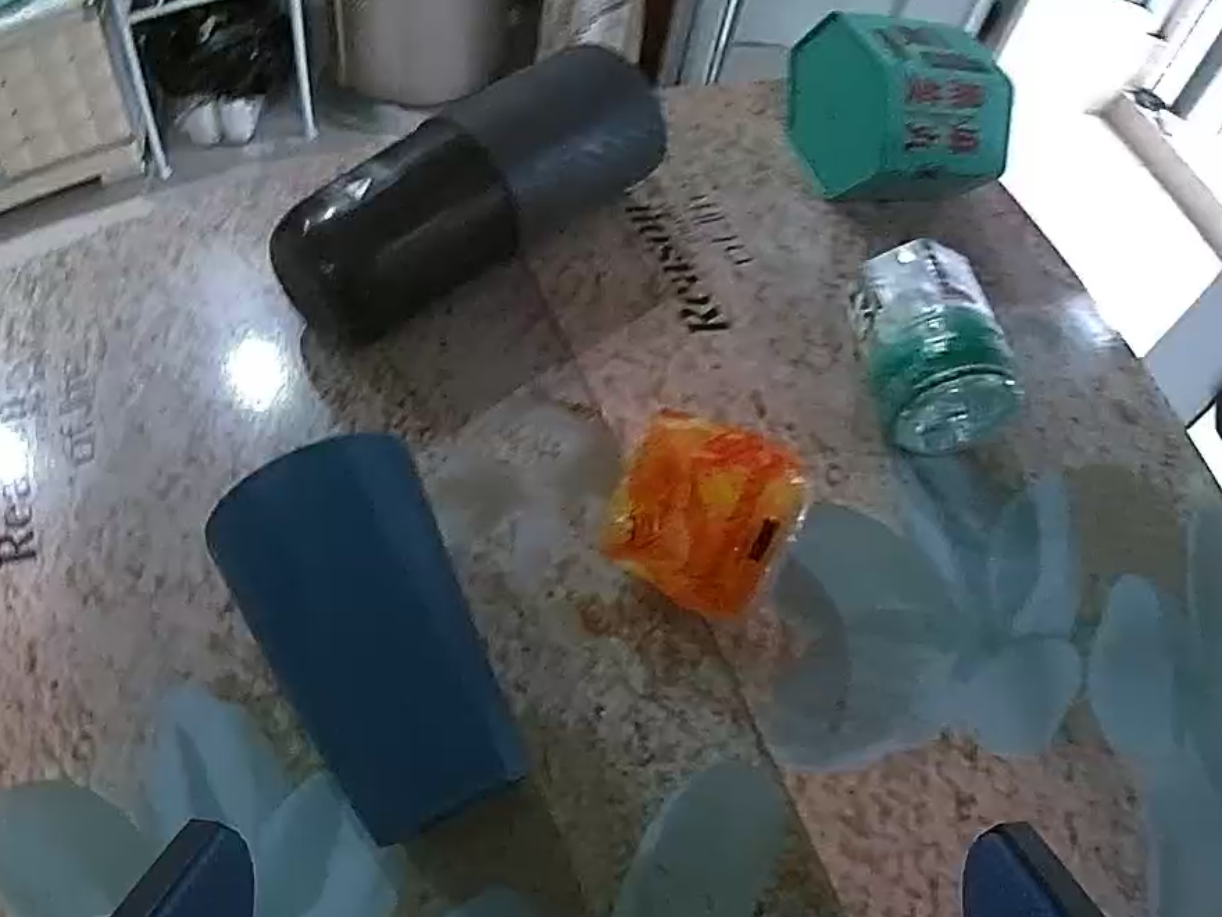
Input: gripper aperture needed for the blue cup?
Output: In reality, the blue cup is 2.4 inches wide.
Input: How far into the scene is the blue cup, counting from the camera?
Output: The blue cup lies at roughly 9.1 inches from the camera.
